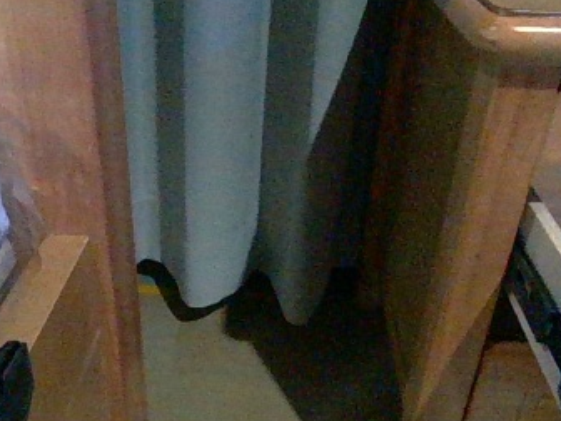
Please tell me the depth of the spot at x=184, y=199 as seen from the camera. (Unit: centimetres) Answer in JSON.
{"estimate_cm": 85.0}
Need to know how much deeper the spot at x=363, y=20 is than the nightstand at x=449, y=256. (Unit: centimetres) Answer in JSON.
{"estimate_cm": 26.3}
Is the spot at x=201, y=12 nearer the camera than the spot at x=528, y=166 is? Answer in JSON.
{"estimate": false}
